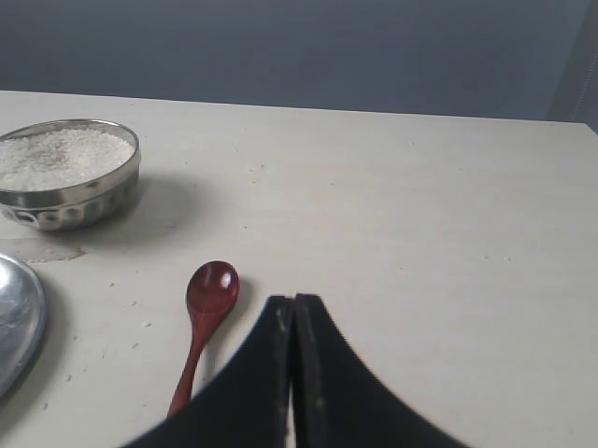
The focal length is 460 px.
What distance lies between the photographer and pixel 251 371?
0.262ft

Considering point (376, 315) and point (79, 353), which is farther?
point (376, 315)

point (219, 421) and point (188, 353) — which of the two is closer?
point (219, 421)

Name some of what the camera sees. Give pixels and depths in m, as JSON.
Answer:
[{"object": "dark red wooden spoon", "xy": [205, 317], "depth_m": 0.329}, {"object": "wide flat steel plate", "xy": [14, 323], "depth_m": 0.326}, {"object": "steel bowl", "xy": [67, 175], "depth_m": 0.407}]

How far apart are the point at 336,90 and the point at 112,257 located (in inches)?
25.66

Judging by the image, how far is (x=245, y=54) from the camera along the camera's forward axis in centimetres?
89.7

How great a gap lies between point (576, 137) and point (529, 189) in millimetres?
178

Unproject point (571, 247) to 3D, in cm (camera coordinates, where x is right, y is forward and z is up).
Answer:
(25.1, 42.6, -4.0)

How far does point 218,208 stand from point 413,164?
0.238 metres

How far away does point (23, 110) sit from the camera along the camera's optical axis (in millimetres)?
638

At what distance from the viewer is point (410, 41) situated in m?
0.879

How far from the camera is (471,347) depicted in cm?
33.0

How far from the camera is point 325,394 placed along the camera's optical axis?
0.073 meters

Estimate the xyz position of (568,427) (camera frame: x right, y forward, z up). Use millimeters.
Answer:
(165, 282, -136)

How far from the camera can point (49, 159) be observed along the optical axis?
1.435 ft

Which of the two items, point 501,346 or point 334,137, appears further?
point 334,137

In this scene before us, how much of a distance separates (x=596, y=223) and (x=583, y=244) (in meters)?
0.044

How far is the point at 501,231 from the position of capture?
44.5cm
